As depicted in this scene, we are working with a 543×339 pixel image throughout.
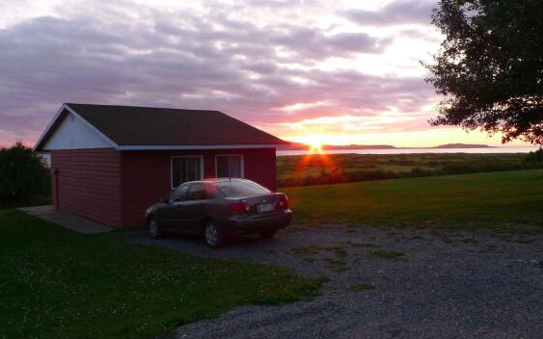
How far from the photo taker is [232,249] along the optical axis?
11.6 metres

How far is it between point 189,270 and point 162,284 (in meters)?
1.07

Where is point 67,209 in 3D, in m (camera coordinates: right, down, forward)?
(-9.24, 1.81, 22.03)

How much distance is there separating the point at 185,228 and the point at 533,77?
10.7 m

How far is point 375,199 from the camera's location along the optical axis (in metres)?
24.0

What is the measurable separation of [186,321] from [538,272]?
5.72 m

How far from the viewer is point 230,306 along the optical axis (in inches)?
266

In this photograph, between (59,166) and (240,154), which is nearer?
(240,154)

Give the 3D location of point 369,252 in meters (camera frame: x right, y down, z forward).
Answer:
(2.10, 1.78, 10.52)

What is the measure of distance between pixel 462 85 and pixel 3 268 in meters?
13.5

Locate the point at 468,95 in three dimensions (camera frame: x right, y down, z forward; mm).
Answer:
(6210, -2330, 15611)

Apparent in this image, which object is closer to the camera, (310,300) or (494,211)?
(310,300)

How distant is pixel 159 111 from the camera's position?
21.6m

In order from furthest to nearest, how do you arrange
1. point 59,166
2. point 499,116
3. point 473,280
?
1. point 59,166
2. point 499,116
3. point 473,280

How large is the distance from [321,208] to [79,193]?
10.1 m

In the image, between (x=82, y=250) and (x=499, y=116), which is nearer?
(x=82, y=250)

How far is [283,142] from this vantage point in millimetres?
19247

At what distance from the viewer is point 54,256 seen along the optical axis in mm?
11645

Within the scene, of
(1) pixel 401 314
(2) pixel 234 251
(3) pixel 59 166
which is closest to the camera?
(1) pixel 401 314

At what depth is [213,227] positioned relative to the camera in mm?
11858

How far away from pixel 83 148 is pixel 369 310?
15895 millimetres

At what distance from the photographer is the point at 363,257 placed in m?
10.0

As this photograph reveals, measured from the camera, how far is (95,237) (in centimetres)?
1460
